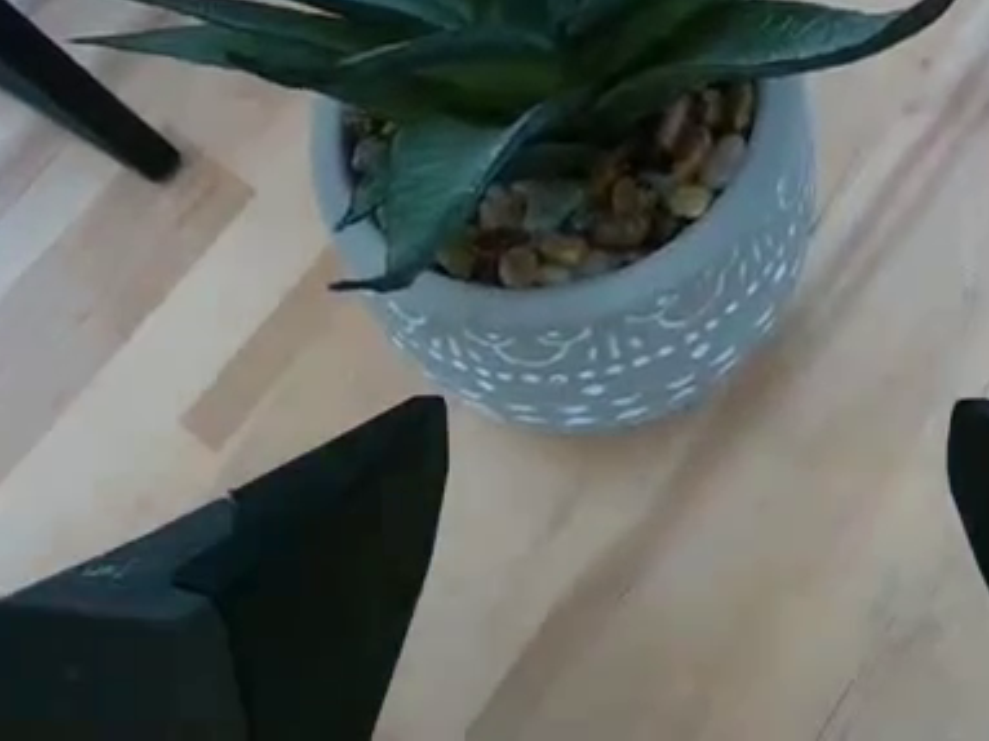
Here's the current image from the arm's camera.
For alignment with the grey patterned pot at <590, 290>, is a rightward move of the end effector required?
nope
